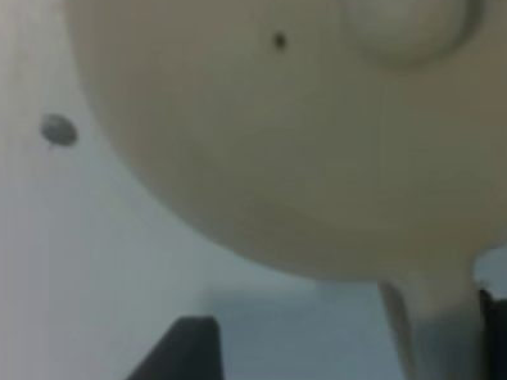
Estimate the gripper-frame move that brings the fingertips to the handle. (in cm)
Answer: 1.7 to the right, 0.9 down and 0.3 forward
